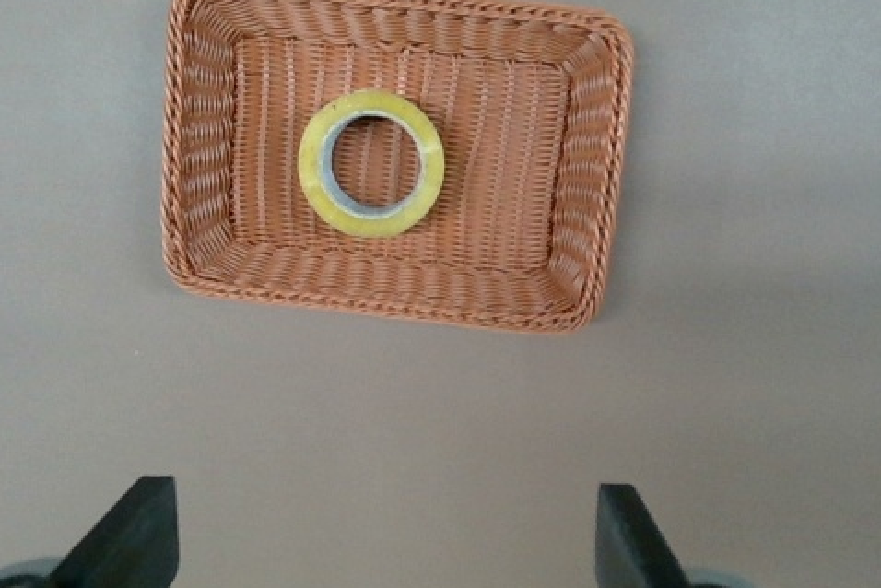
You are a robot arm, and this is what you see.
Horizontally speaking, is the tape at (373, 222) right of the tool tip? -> No.
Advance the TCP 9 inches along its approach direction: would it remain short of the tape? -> Yes.
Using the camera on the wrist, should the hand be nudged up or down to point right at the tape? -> Up.
